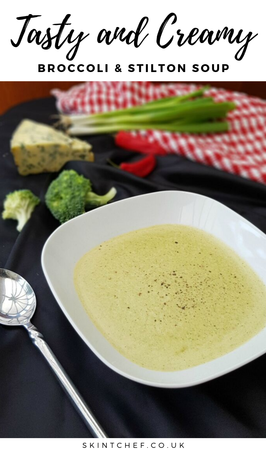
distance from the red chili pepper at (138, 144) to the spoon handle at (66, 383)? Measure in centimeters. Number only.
38.5
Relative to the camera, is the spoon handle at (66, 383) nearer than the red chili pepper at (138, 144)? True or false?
true
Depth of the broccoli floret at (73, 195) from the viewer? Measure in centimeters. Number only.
63.7
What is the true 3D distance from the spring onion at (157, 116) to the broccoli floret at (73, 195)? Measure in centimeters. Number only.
24.6
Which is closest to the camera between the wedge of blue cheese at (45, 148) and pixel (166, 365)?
pixel (166, 365)
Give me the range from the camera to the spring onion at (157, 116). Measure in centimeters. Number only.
82.5
